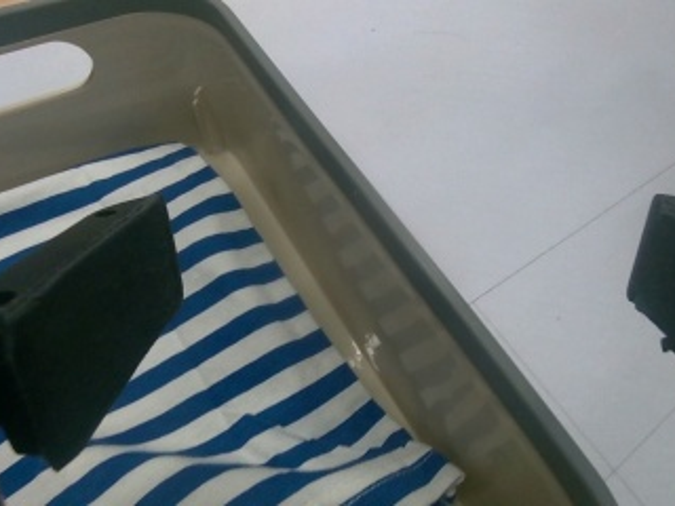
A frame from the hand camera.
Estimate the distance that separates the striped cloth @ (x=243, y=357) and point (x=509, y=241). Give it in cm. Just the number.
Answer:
14.8
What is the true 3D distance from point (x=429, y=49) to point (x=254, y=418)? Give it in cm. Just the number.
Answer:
26.8
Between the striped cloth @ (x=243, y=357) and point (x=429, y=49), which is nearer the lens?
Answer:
striped cloth @ (x=243, y=357)
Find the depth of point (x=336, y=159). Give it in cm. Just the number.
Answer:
14.7
